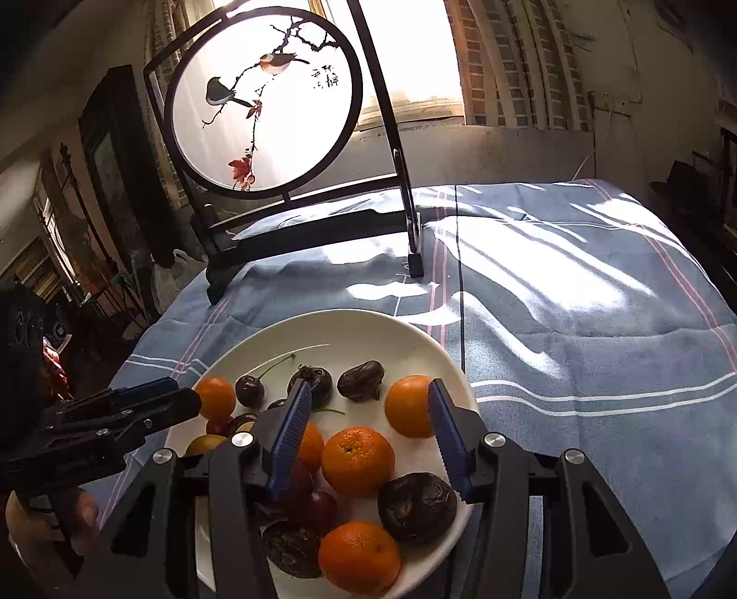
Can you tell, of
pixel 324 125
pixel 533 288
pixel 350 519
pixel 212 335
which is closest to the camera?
pixel 350 519

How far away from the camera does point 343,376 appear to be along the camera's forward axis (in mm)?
214

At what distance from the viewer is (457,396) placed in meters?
0.172

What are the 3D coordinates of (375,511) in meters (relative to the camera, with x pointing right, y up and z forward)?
(0.003, -0.123, 0.146)

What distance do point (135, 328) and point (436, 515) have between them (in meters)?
2.563

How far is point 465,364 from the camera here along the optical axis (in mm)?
217

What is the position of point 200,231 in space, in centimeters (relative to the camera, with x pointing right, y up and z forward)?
(-29.1, 14.0, 41.0)

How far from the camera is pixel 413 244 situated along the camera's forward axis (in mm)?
340

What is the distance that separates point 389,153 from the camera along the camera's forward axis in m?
0.927

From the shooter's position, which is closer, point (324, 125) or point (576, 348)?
point (576, 348)

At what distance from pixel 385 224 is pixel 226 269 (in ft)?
0.986

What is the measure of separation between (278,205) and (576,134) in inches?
39.85

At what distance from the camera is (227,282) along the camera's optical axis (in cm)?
46.7

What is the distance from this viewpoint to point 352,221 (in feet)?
1.279

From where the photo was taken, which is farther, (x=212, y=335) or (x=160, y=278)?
(x=160, y=278)

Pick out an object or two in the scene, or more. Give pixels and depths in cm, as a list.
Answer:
- plate (350, 332): 25.3 cm
- orange (408, 406): 16.0 cm

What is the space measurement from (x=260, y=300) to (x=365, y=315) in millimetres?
198

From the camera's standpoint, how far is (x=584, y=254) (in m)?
0.286
